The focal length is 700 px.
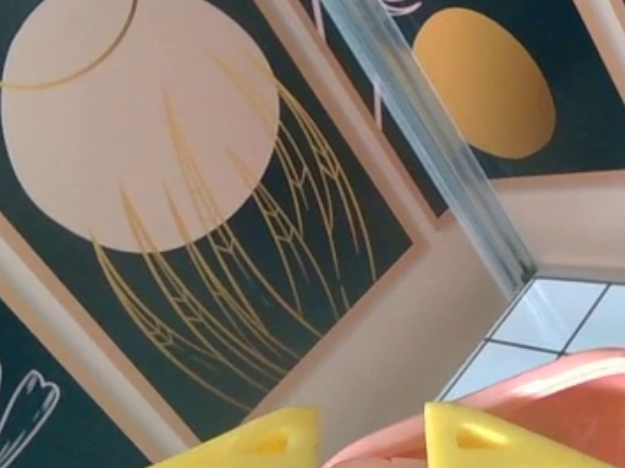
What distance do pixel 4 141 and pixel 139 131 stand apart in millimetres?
112

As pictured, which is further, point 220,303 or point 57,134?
point 220,303

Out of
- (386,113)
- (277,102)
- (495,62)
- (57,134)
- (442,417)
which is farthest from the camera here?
(386,113)

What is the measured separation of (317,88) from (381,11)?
4.23 inches

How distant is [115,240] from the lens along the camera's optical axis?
0.63 m

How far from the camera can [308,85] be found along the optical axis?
719mm

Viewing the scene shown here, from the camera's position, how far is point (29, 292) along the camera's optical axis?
595 mm

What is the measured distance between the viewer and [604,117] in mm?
609

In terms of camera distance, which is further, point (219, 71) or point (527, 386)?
point (219, 71)

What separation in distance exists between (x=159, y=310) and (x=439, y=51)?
37.9 centimetres

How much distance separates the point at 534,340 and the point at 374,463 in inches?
25.87

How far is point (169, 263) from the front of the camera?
2.146ft

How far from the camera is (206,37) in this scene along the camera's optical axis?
66.5 centimetres

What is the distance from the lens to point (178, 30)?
65.2cm

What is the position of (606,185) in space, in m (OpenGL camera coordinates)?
(0.290, 0.048, -0.665)

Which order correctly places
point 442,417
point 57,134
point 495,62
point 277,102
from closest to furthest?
point 442,417
point 57,134
point 495,62
point 277,102

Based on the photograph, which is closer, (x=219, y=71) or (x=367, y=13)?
(x=219, y=71)

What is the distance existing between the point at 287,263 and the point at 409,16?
284 mm

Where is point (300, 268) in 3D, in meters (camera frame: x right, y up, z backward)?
(-0.012, -0.034, -0.719)

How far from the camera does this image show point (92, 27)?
2.012 ft

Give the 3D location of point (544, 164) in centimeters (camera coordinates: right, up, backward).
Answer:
(24.3, 7.3, -71.0)

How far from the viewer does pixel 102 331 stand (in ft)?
2.05

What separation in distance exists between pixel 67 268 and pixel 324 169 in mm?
270
